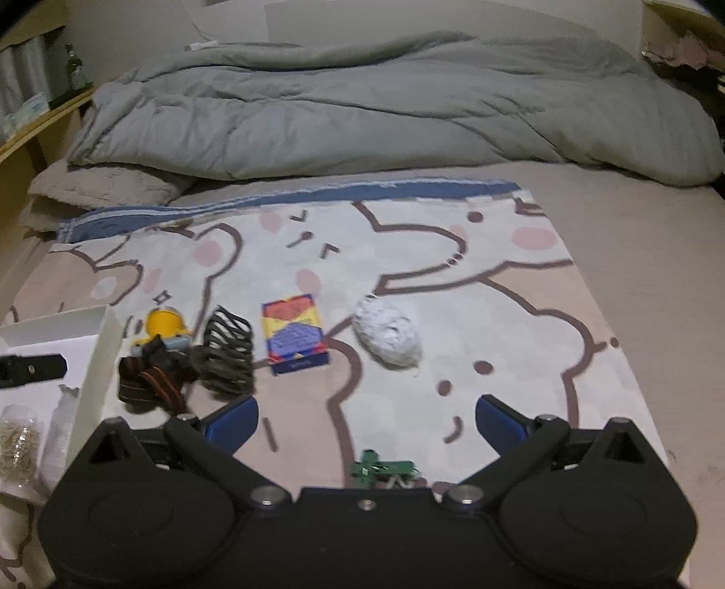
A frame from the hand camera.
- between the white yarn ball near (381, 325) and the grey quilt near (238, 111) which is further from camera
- My answer is the grey quilt.
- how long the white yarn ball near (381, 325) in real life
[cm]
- Around 8.1 cm, longest side.
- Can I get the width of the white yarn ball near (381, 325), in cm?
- Looks like 4.6 cm.
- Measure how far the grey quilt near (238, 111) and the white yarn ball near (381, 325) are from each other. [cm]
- Roughly 60.1 cm.
